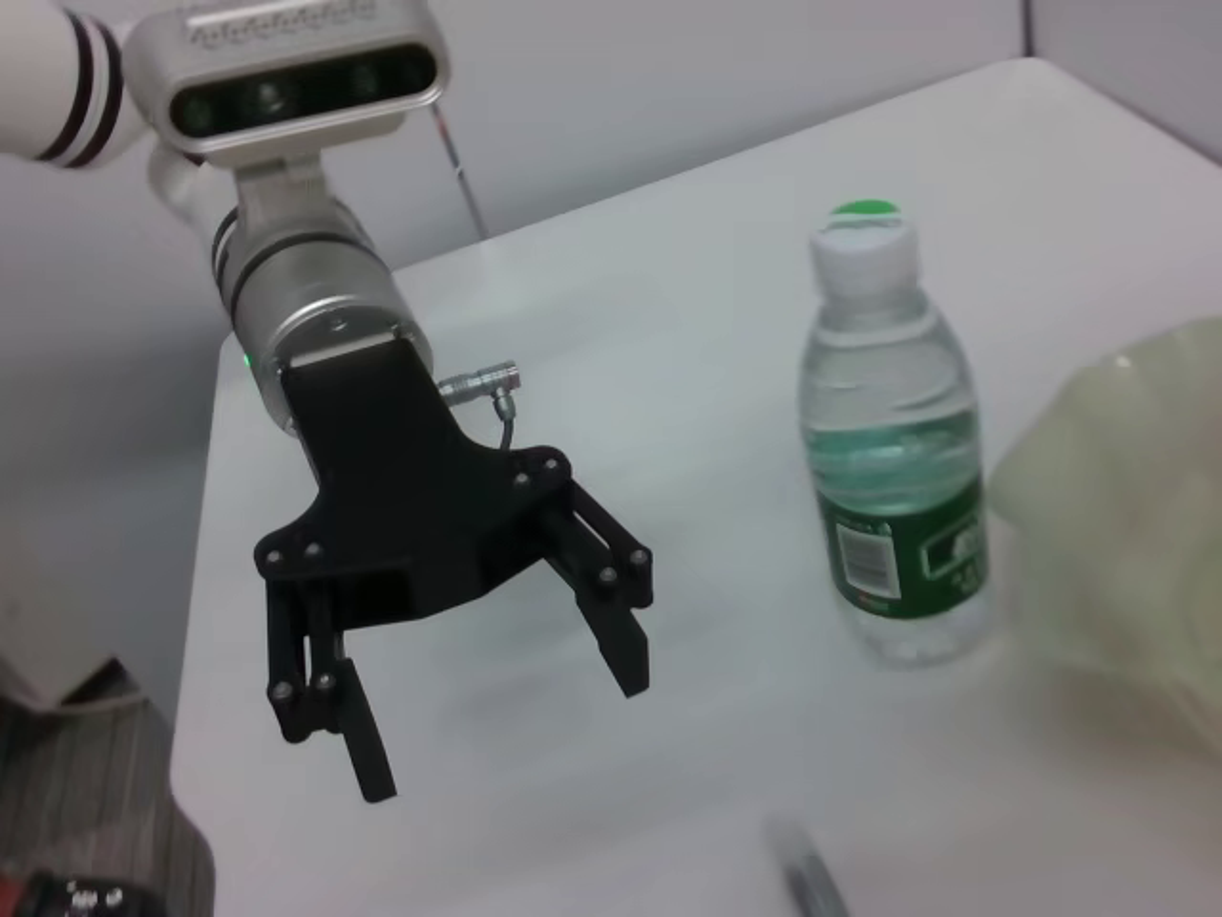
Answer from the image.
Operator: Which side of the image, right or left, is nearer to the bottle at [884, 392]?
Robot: Right.
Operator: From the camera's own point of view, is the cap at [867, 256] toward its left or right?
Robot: Right.
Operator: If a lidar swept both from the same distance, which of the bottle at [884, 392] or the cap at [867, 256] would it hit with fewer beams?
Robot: The cap.
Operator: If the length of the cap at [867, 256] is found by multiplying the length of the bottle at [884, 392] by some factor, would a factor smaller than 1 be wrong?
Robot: No.
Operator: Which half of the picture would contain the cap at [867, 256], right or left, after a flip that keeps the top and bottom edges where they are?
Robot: Left.
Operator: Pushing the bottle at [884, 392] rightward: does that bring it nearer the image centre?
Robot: No.
